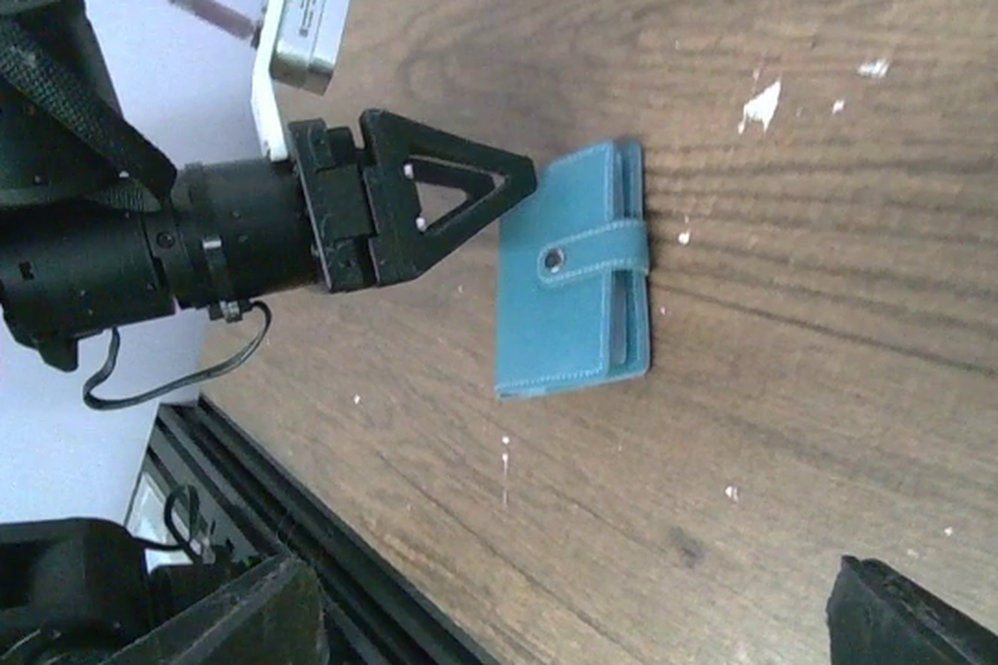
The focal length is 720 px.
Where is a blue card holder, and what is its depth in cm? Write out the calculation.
Pixel: (575, 258)
Endpoints: (572, 153), (572, 389)
Size in pixels = 389 − 153 = 236 px
True size ≈ 10.6 cm
Distance = focal length × true size / size in pixels = 720 × 10.6 / 236 = 32.3 cm
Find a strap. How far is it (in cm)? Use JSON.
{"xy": [10, 48], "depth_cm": 20.5}
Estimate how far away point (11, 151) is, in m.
0.22
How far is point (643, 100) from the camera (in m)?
0.32
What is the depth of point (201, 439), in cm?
61.7
